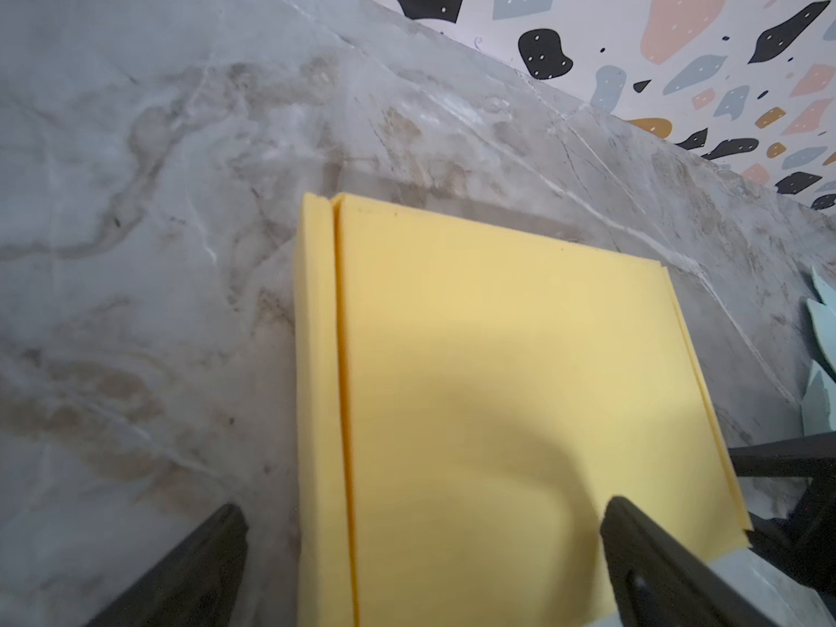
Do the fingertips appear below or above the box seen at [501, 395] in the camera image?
below
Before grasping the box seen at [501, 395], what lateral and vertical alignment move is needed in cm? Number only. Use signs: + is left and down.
-2.2, -2.6
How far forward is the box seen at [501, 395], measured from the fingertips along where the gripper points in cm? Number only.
1.6
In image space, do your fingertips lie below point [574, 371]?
yes
